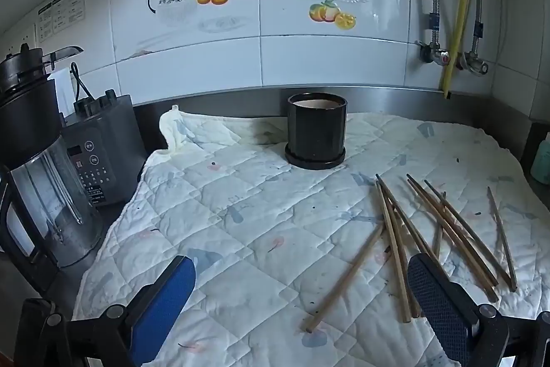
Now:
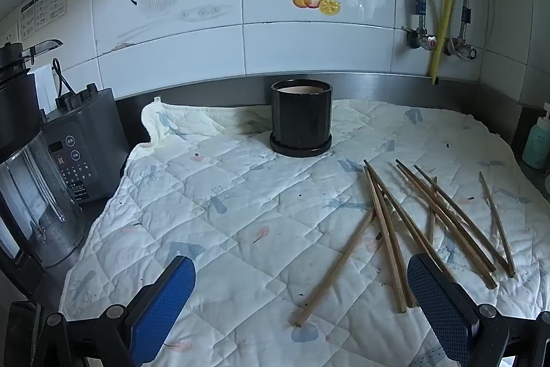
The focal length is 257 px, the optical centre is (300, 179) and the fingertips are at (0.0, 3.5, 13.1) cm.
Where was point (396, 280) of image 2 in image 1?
[402, 291]
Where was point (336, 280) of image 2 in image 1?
[346, 290]
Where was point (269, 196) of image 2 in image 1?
[284, 207]
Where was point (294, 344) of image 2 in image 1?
[304, 348]
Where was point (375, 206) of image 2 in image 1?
[385, 220]
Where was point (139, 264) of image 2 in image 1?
[156, 269]
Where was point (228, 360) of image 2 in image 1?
[241, 361]
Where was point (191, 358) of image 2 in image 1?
[207, 359]
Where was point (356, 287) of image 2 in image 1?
[365, 297]
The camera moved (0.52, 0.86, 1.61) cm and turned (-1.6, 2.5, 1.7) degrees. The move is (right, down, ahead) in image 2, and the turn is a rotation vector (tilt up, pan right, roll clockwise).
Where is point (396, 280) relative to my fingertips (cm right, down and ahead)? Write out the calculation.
Match in image 1: (402, 291)
Lens distortion: too large to triangulate
Depth by eye ≈ 26.4 cm
Right of the camera ≈ 11.1 cm
Down from the camera ≈ 11.6 cm
From the fingertips = (right, down, depth) - fingertips = (11.1, 11.6, 26.4) - (0.0, 3.5, 13.1) = (11.1, 8.1, 13.3) cm
Between the fingers? no
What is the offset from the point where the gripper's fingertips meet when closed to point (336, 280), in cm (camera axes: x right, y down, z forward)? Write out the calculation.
Match in image 1: (346, 290)
Lens distortion: small
Without the rotation = (346, 290) rotated by (1.6, -2.5, -1.7) degrees = (337, 280)
Parallax in x = 337 - 336 = 1 px, too small to triangulate
Depth by eye ≈ 27.1 cm
Right of the camera ≈ 4.1 cm
Down from the camera ≈ 11.3 cm
From the fingertips = (right, down, depth) - fingertips = (4.1, 11.3, 27.1) - (0.0, 3.5, 13.1) = (4.1, 7.8, 14.0) cm
Between the fingers? no
